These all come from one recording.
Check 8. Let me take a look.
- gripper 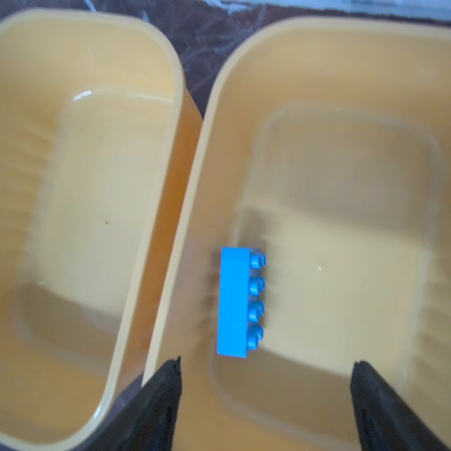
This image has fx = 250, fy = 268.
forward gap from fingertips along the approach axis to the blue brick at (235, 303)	0.06 m.
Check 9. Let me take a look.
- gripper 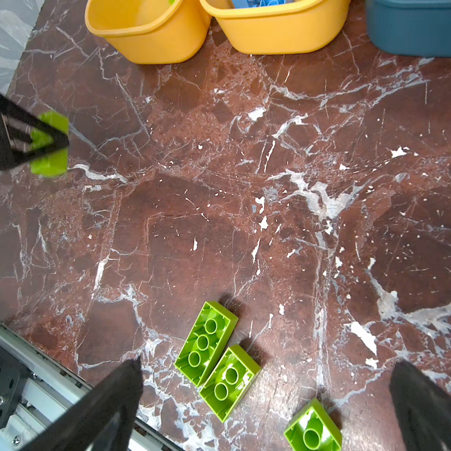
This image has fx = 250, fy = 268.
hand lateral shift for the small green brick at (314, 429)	Right: 0.04 m.
